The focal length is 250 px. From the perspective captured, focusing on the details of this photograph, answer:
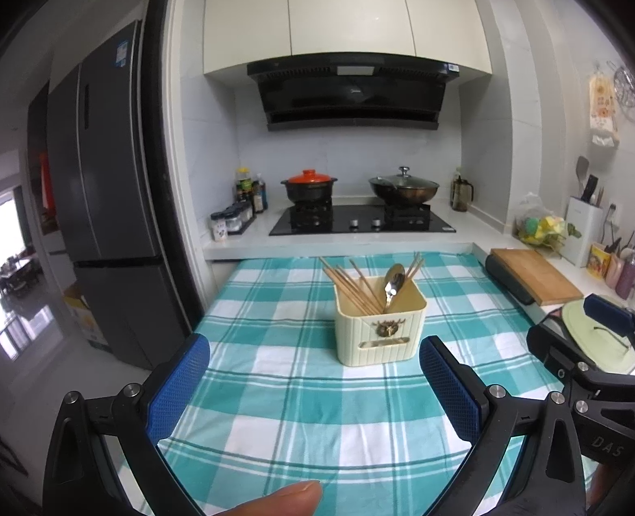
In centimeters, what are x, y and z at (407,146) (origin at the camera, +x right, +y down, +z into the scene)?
(48.5, -60.1, 119.2)

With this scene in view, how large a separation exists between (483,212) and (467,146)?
384 mm

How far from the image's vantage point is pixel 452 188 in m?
1.24

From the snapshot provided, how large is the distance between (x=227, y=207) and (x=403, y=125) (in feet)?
3.16

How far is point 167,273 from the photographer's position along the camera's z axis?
86.7cm

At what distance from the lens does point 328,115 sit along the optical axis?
1.07m

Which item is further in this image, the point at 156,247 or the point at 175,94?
the point at 156,247

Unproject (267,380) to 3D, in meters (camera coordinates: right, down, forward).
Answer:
(-0.091, 0.223, 0.414)

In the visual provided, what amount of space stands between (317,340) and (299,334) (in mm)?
45

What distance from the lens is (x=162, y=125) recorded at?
0.62m

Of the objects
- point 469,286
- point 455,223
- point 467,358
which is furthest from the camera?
point 455,223

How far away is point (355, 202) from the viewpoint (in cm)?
131.5

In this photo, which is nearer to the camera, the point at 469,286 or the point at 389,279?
the point at 389,279

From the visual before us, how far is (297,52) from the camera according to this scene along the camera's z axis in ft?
2.37

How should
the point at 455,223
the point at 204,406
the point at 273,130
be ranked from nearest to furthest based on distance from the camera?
the point at 204,406, the point at 455,223, the point at 273,130

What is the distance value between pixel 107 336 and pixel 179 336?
2.412 ft

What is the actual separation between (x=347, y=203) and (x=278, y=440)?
1.18 meters

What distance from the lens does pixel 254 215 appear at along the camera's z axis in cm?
118.7

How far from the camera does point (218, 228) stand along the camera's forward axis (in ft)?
2.95

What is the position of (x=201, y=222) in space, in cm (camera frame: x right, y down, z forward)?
(-43.6, -13.6, 87.4)

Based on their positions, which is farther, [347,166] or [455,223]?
[347,166]

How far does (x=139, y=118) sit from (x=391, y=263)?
3.293 feet

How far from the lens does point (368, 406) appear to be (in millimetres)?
354
